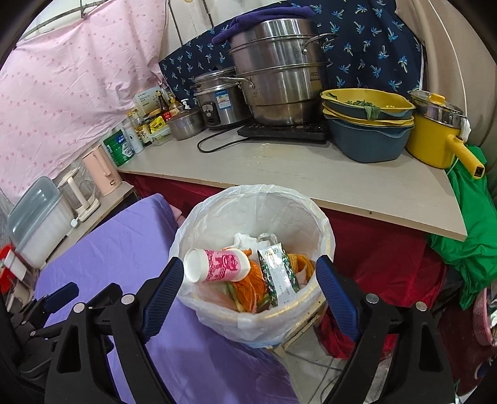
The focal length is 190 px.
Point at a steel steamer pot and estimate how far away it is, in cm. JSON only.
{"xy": [280, 68], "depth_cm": 37.5}
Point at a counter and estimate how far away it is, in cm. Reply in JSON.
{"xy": [310, 174], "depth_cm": 38.6}
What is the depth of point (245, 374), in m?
0.242
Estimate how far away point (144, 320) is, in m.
0.060
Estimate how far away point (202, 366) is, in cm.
19.1
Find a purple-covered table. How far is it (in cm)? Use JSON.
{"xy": [130, 248], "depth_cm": 39.6}
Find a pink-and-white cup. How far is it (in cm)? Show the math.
Location: (216, 263)
Opposite edges: (215, 250), (217, 281)
Apparent span = √((217 - 215)² + (281 - 250)²) = 31 px
Physical span ≈ 4.5 cm
Depth = focal length × physical span / apparent span = 190 × 4.5 / 31 = 27.6 cm
